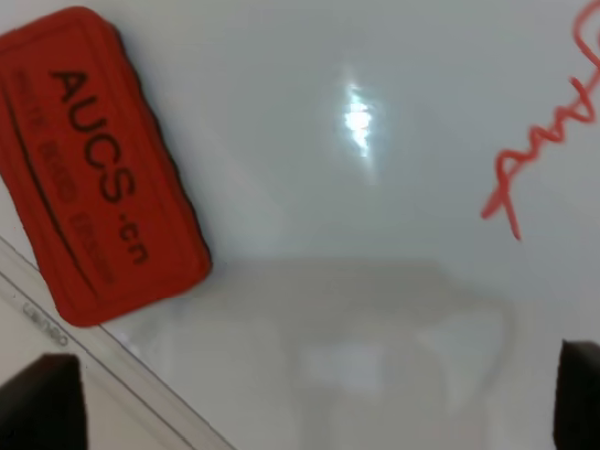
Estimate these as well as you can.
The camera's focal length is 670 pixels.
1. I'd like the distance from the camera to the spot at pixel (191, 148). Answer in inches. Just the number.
10.3
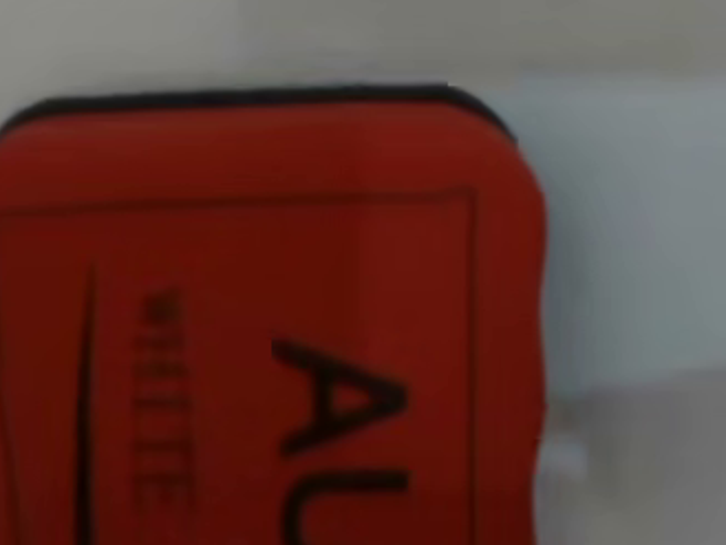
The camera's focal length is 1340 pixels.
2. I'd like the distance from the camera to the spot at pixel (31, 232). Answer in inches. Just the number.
4.9
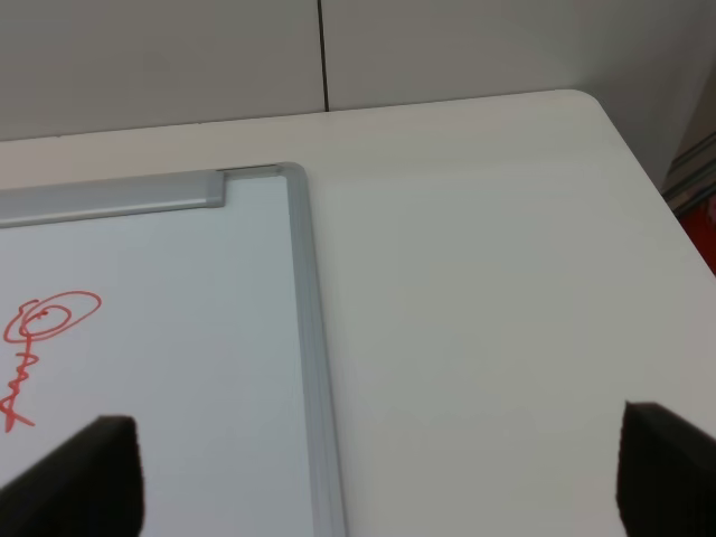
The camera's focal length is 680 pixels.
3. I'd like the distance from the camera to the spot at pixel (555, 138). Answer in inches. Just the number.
24.8
